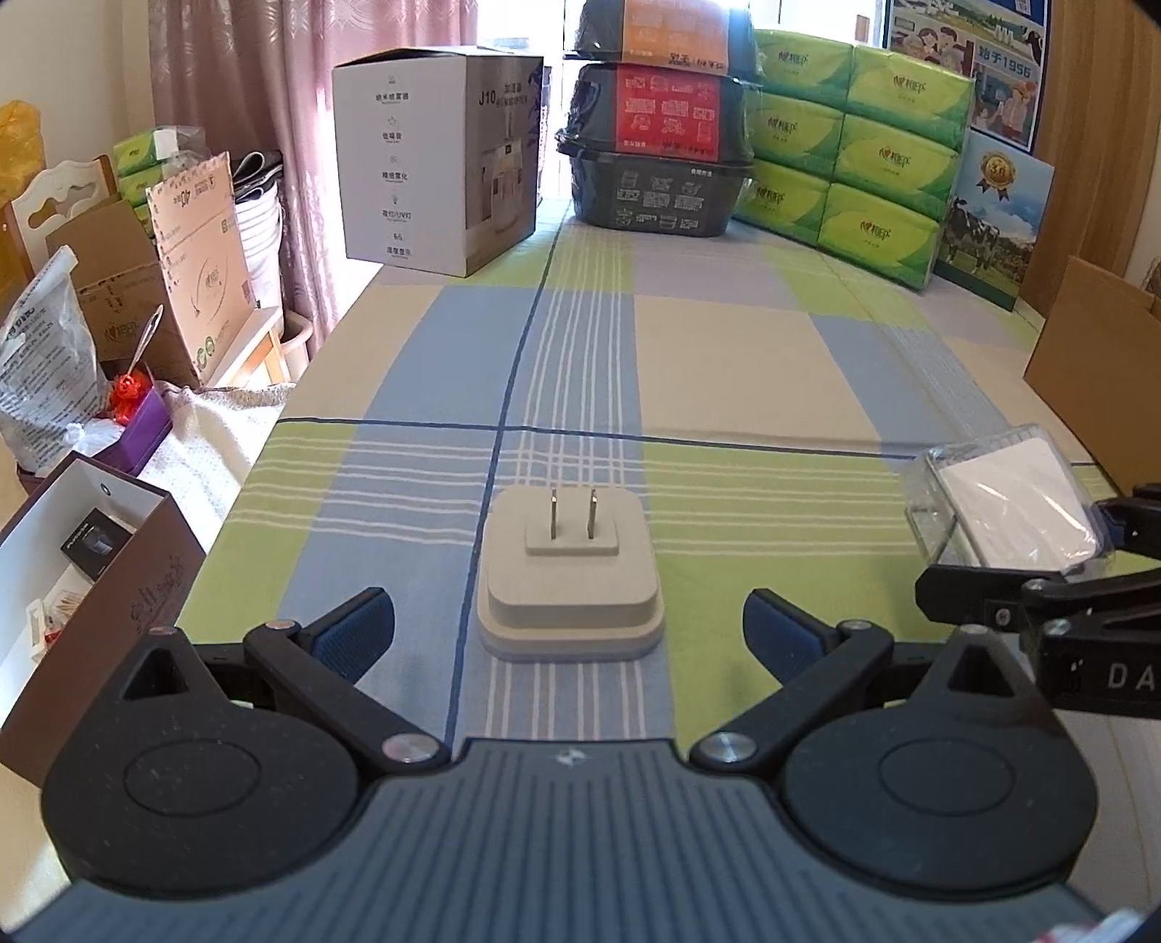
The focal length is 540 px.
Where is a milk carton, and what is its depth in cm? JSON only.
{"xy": [995, 218], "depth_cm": 44.2}
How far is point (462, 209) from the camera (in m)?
0.368
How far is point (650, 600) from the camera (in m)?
0.168
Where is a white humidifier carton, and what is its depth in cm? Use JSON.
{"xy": [443, 157], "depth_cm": 34.4}
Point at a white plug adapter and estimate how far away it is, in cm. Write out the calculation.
Pixel: (572, 581)
Edge pixels: (478, 573), (658, 573)
Size in the image = 658 - 478 = 180 px
Actual size ≈ 5.9 cm
Depth = focal length * actual size / size in the image = 540 * 5.9 / 180 = 17.7 cm
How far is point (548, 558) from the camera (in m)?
0.175
